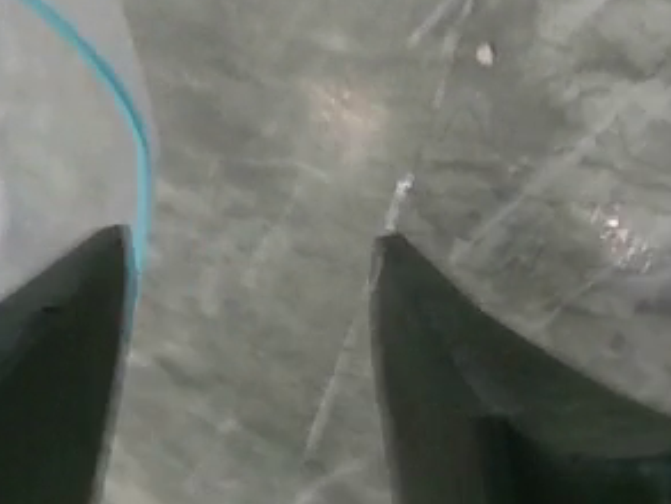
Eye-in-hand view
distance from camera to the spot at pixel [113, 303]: 14 centimeters
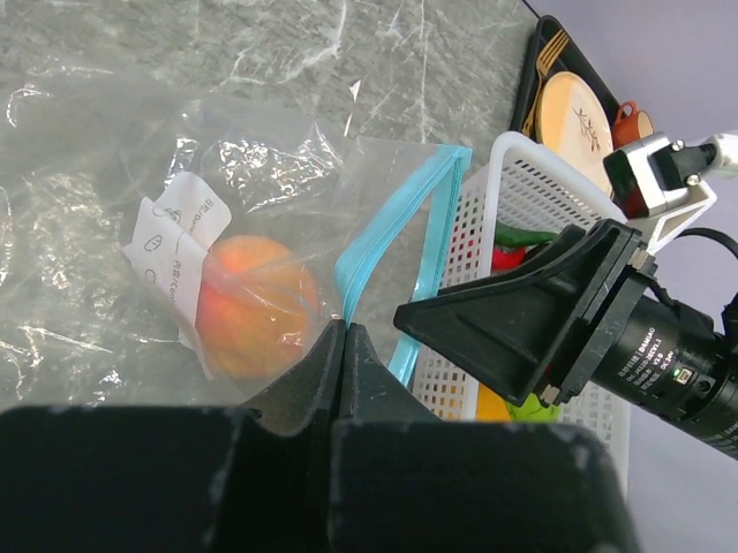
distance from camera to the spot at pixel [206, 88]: 34 centimeters
